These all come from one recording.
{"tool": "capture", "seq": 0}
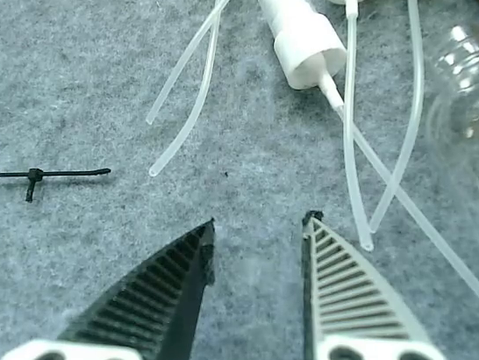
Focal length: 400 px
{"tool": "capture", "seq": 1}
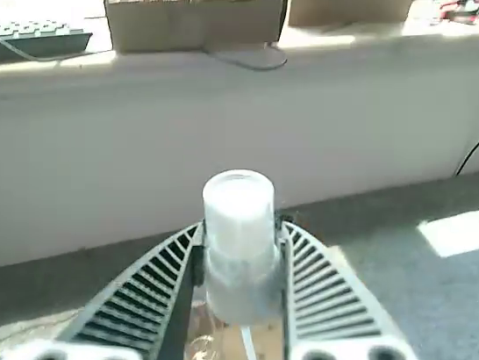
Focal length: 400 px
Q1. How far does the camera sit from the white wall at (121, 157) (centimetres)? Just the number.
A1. 50.7

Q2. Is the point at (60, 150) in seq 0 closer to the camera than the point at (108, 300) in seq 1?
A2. no

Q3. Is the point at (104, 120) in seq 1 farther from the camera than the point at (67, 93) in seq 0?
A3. yes

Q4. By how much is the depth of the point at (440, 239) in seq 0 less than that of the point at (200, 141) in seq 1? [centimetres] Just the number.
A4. 40.1

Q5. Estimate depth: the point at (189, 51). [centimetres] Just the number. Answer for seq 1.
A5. 42.7

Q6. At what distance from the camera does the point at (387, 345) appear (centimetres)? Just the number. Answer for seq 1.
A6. 7.9

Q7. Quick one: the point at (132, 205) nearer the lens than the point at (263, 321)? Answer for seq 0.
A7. no

